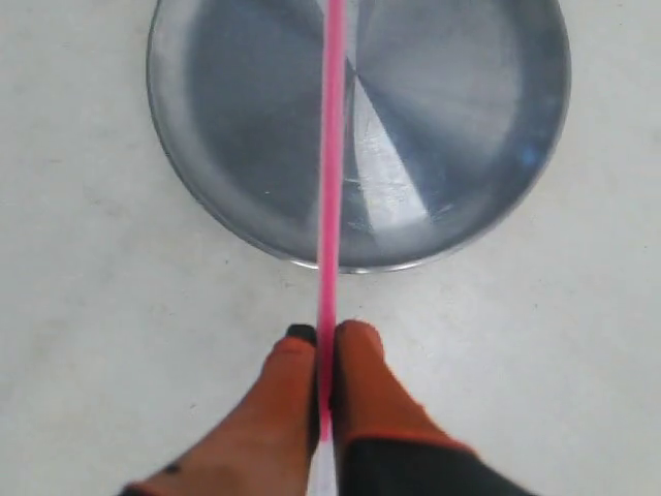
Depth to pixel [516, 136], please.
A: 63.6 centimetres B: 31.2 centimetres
B
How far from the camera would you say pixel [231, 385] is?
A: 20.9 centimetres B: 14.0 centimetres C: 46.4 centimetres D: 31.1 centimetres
D
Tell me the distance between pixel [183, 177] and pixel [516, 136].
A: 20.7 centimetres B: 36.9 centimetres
A
